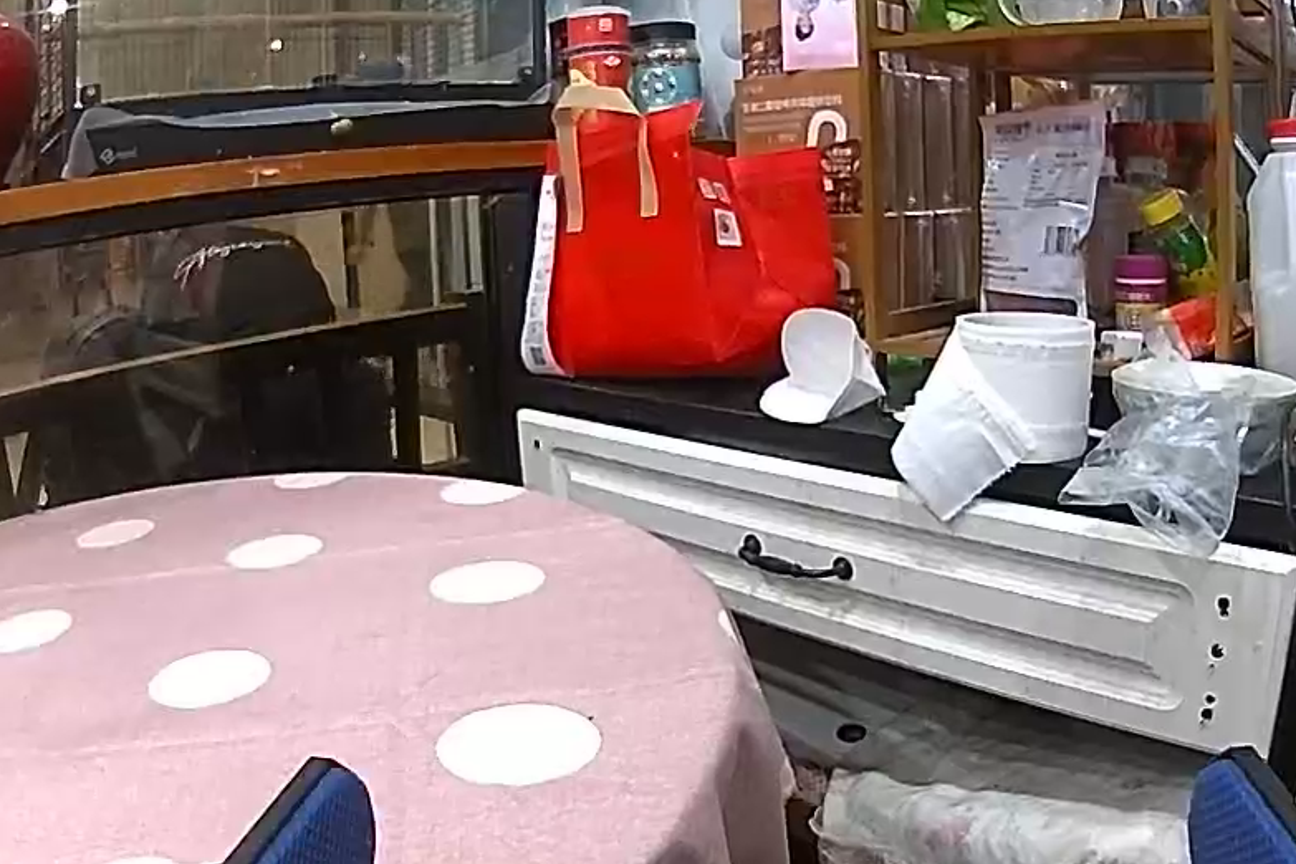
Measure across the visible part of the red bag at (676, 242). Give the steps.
Physical size ≈ 29.9 cm
Edge pixels: (542, 224), (832, 264)
Apparent size = √((832 - 542)² + (264 - 224)²) = 293 px
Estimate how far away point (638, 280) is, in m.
0.934
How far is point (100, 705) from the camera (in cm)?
42.1
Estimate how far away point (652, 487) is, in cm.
92.1
